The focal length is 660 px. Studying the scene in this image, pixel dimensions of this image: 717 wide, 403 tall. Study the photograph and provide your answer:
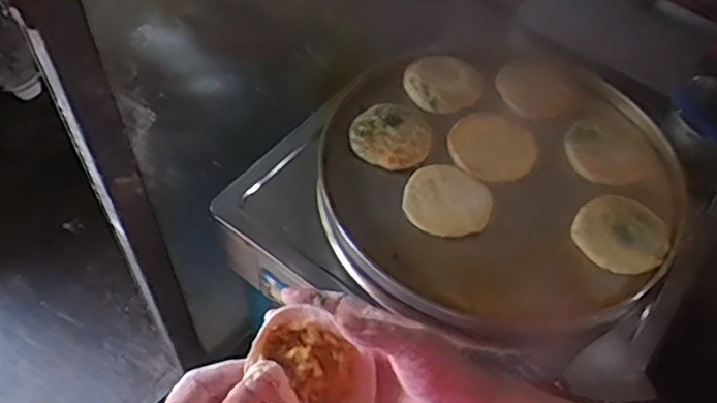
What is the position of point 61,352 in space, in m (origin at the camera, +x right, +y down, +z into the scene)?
(-0.705, 0.359, 1.570)

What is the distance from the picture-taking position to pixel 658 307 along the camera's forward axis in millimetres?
903

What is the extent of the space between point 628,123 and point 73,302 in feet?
4.318

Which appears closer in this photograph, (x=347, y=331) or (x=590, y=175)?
(x=347, y=331)

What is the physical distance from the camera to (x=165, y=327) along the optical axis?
1.172 meters

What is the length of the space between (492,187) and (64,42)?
60.5 cm

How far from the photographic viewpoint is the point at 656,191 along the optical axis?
977 millimetres

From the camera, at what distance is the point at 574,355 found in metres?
0.840

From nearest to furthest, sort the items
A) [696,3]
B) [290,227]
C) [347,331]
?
[347,331]
[290,227]
[696,3]

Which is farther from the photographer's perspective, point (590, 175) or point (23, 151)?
point (23, 151)

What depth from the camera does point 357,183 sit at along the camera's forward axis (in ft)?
3.164

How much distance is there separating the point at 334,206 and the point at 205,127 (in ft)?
0.880

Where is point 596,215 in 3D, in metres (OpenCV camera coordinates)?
(0.333, 0.019, 0.924)

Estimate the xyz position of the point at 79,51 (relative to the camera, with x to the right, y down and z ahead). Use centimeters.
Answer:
(-29.8, -16.0, 70.5)

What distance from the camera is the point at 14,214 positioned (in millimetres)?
1825

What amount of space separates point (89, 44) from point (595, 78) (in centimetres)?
77.4

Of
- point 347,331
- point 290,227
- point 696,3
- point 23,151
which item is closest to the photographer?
point 347,331

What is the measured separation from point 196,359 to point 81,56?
2.648ft

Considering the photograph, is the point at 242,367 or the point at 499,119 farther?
the point at 499,119

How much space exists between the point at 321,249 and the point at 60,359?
0.934 meters

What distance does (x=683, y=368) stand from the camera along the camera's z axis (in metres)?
0.854

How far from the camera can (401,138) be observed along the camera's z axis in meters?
1.010

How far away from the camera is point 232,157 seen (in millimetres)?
1068
